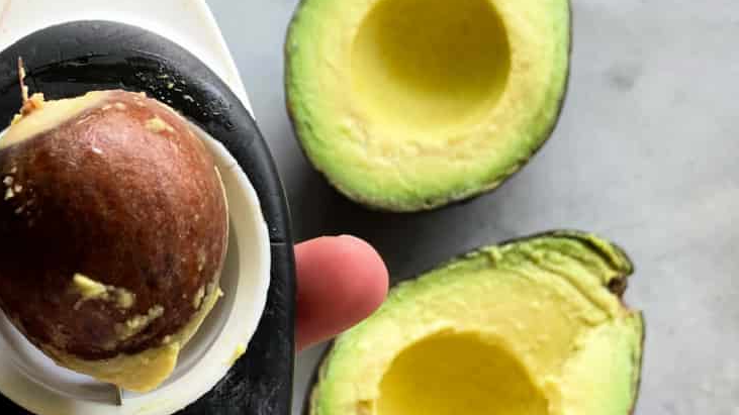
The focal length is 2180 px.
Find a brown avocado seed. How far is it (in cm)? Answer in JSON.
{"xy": [102, 233], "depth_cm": 31.4}
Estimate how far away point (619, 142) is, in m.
0.442
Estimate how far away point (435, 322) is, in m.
0.407
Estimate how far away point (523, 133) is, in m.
0.406
